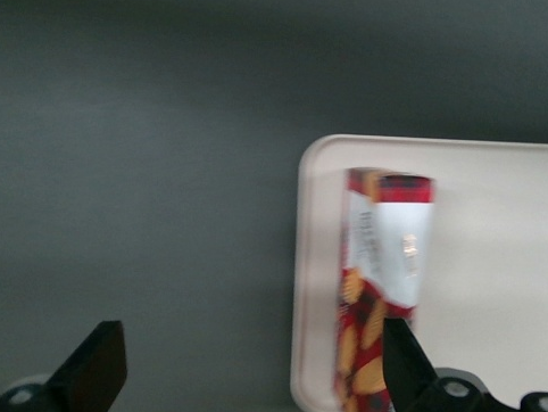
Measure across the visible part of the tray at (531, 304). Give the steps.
Real span ≈ 22.1 cm
Edge pixels: (467, 369), (469, 141)
Apparent span = √((469 - 467)² + (369 - 141)²) = 228 px
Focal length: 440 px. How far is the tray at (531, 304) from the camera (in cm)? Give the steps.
Distance from the camera = focal length · real span / apparent span = 440 · 22.1 / 228 = 42.6 cm
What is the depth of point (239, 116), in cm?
40.4
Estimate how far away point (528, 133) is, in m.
0.417
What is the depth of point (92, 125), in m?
0.398
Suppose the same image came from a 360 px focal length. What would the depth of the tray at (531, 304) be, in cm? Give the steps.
Distance from the camera = focal length · real span / apparent span = 360 · 22.1 / 228 = 34.9 cm
